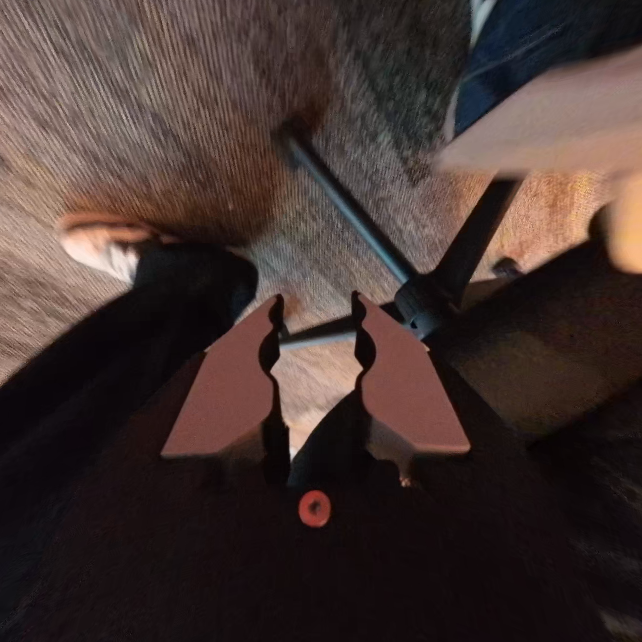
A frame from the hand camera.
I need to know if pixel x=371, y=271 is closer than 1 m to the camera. Yes.
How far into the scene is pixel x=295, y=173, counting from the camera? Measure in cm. I'd say 45.3 cm.
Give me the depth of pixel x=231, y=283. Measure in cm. 40.2 cm or so.
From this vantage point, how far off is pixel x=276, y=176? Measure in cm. That's 44.8 cm.
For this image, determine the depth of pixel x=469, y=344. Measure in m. 0.204 m.
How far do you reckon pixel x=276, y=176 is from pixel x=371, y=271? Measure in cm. Approximately 30.2 cm.
